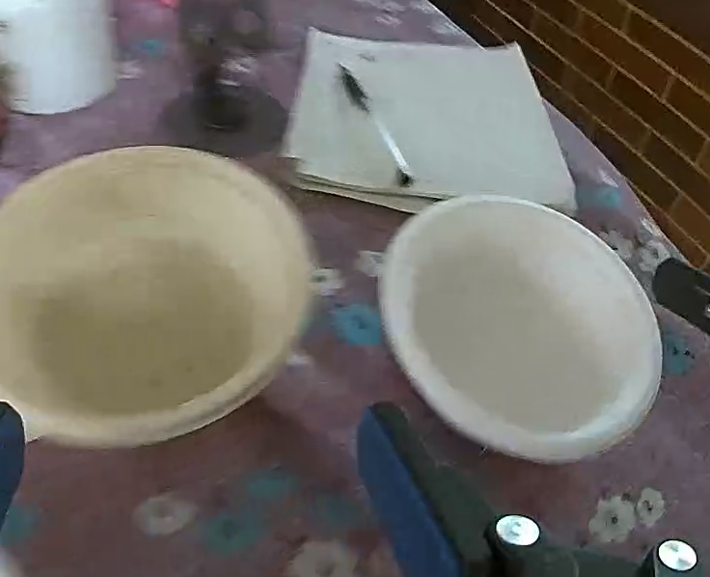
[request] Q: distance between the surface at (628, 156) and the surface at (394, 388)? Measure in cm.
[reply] Around 84.8cm, point to point.
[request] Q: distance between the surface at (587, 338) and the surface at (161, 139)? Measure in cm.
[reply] Around 26.8cm, point to point.
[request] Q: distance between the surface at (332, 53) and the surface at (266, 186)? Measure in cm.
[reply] Around 22.1cm, point to point.
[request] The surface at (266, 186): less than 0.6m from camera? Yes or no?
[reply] Yes
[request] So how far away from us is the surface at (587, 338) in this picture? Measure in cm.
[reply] 27.3cm or so.
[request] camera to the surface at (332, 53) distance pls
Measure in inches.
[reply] It's about 16.8in away.
